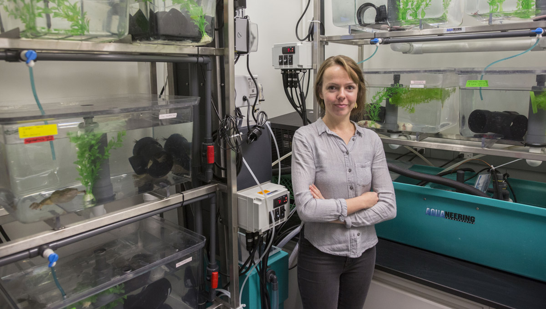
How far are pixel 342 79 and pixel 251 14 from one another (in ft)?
4.56

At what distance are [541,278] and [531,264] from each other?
7 centimetres

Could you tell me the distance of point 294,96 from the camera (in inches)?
118

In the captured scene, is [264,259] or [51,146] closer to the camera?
[51,146]

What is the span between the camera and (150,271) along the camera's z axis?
145 centimetres

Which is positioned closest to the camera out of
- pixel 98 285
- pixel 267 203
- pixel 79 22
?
pixel 79 22

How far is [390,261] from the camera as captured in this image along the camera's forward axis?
1799mm

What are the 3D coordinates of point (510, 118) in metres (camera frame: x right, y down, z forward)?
(1.03, -0.15, 1.59)

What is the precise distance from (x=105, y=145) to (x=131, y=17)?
436 millimetres

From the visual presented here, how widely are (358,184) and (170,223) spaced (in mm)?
876

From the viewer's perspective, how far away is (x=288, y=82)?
2.15m

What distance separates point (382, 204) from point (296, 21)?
6.49 feet

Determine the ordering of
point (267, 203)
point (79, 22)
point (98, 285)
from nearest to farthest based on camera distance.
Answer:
1. point (79, 22)
2. point (98, 285)
3. point (267, 203)

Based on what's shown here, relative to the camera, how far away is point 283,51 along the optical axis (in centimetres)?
207

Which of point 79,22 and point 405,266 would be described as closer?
point 79,22

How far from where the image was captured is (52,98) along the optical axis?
159 centimetres

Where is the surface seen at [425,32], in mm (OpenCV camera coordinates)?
(684, -551, 1651)

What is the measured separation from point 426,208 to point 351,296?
22.8 inches

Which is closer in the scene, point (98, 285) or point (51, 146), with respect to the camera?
point (51, 146)

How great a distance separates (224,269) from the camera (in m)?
1.82

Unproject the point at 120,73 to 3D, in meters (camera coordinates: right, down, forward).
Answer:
(-0.75, -0.40, 1.82)

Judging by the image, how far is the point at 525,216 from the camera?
5.01 feet

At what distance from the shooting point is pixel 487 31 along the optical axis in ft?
5.02
